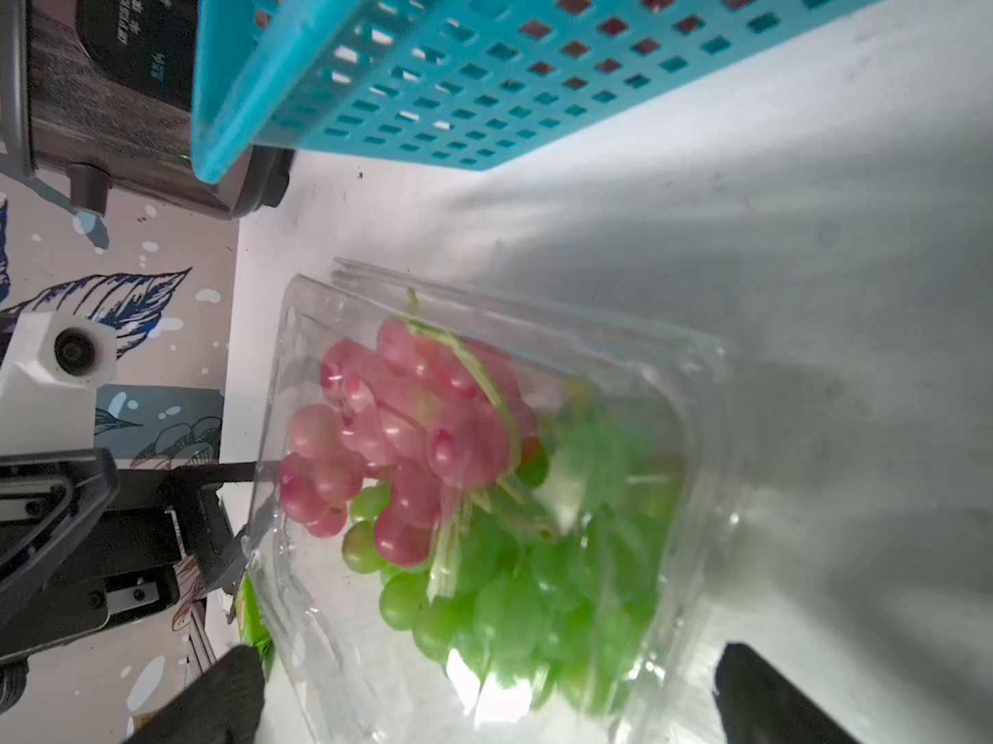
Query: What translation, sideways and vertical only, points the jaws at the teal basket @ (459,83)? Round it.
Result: The sideways and vertical offset from the gripper's axis to the teal basket is 0.01 meters left and 0.10 meters up.
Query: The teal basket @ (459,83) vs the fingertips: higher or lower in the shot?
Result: In the shot, the teal basket @ (459,83) appears higher than the fingertips.
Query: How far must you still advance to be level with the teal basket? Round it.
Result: Measured along the approach axis, the fingertips are short of the teal basket by 0.08 meters.
